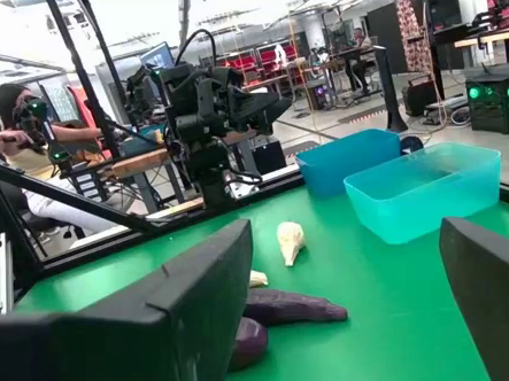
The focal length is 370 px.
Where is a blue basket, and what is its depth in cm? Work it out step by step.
Position in the image: (438, 184)
Opposite edges: (357, 216), (500, 163)
Span in the image = sqrt((500 - 357)**2 + (216 - 163)**2) = 153 px
True span ~ 19.9 cm
Distance = focal length * true span / span in the image = 370 * 19.9 / 153 = 48.1 cm
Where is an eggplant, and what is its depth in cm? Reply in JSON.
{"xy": [275, 306], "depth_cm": 37.9}
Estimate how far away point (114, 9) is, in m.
3.863
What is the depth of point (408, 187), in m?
0.578
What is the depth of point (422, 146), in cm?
74.9
